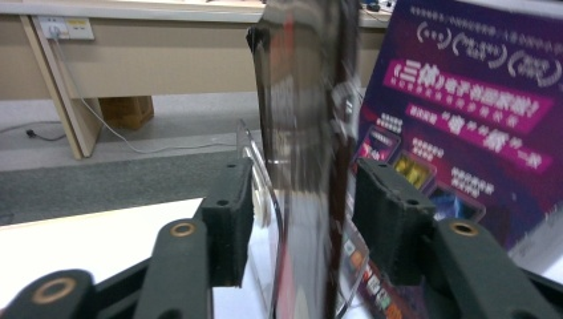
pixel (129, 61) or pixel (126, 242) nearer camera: pixel (126, 242)
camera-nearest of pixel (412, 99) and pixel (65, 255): pixel (412, 99)
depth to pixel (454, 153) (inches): 9
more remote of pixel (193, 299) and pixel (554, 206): pixel (554, 206)
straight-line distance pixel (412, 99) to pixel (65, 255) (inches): 15
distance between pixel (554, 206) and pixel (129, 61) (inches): 58
